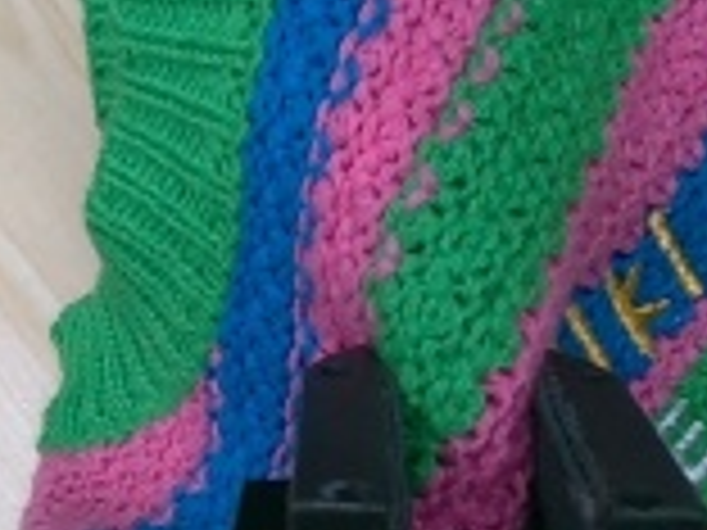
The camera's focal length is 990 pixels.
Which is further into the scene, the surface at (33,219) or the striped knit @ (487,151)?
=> The surface at (33,219).
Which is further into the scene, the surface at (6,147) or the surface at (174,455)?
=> The surface at (6,147).
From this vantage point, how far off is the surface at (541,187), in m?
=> Around 0.096 meters.
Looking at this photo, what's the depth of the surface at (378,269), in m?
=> Around 0.094 meters.
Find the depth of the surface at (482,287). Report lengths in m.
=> Around 0.093 meters.
